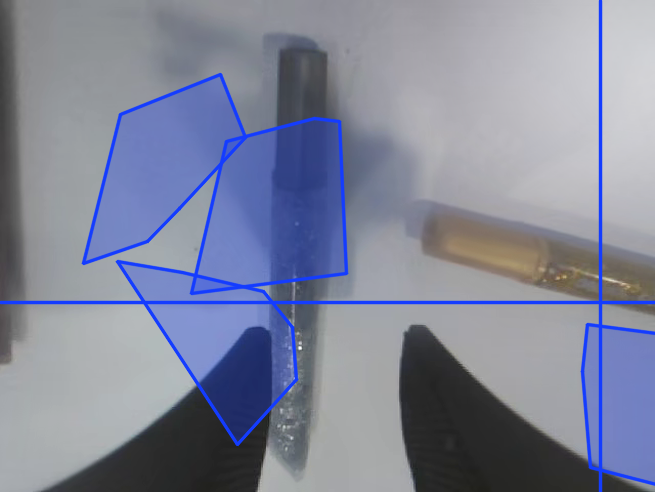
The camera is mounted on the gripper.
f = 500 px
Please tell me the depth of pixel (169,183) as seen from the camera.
132 mm

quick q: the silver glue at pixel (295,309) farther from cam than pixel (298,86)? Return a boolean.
true

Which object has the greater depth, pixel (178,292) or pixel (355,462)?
pixel (355,462)

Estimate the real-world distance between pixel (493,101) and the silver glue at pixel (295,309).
76 mm

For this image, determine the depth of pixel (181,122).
126 mm

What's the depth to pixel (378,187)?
136 mm

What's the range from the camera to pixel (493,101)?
130 mm

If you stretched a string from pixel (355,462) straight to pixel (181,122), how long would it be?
128 mm

